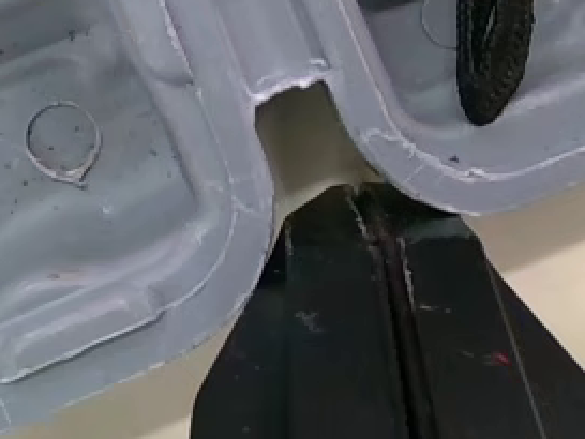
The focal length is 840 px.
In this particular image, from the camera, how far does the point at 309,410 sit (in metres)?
0.06

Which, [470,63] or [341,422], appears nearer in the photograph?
[341,422]

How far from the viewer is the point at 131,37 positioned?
0.247 ft

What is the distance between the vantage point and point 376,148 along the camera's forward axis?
78 mm

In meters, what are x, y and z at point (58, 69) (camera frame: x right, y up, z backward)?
(-0.028, 0.018, -0.098)

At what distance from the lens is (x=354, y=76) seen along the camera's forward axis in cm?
7.8

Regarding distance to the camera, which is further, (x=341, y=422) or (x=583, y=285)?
(x=583, y=285)

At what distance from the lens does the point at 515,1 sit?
0.286ft

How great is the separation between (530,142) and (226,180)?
3.1 centimetres

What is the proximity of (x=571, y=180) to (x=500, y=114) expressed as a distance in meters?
0.01

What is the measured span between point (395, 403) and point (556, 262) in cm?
5.2

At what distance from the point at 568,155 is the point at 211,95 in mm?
35

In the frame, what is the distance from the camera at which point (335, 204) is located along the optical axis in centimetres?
8.8

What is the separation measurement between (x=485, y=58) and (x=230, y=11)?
0.03 metres

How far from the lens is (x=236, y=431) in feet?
0.21

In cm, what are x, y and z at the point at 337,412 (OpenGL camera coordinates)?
(0.3, -1.4, -6.2)

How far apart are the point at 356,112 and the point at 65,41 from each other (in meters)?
0.04

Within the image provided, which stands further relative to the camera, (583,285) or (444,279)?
(583,285)

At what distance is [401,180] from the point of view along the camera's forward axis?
0.261 feet

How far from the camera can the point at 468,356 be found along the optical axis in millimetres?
67

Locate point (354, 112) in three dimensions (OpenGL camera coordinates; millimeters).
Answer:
(6, 10, -78)
